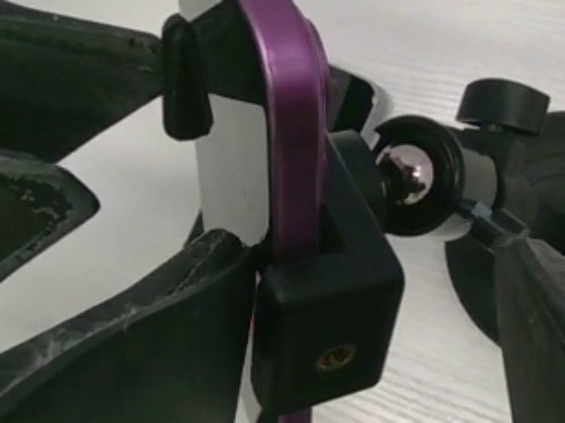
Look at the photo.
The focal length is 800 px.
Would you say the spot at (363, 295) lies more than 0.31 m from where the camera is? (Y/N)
N
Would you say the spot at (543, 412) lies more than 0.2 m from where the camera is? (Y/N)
N
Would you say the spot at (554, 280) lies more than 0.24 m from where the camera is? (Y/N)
N
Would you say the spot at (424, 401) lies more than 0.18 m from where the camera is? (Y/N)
Y
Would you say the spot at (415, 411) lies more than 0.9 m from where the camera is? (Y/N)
N
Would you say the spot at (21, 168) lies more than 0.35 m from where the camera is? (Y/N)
N
